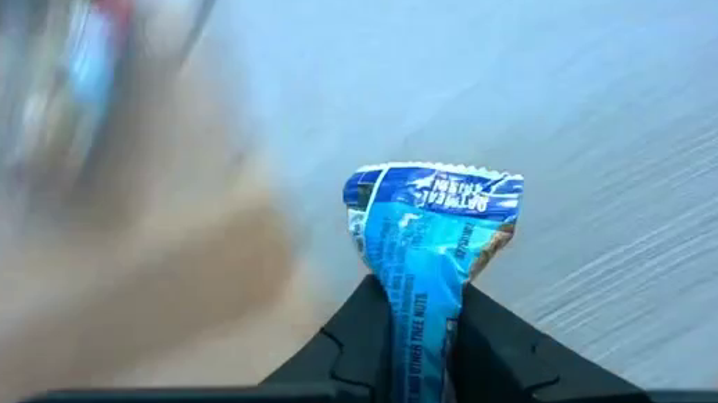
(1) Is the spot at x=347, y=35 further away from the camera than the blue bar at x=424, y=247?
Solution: yes
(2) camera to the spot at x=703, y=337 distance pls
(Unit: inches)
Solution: approximately 7.6in
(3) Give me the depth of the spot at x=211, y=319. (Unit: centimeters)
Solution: approximately 18.1cm
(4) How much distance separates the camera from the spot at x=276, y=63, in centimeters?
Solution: approximately 21.3cm
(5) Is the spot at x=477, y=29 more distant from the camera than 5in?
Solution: yes
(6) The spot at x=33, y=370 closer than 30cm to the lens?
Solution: yes
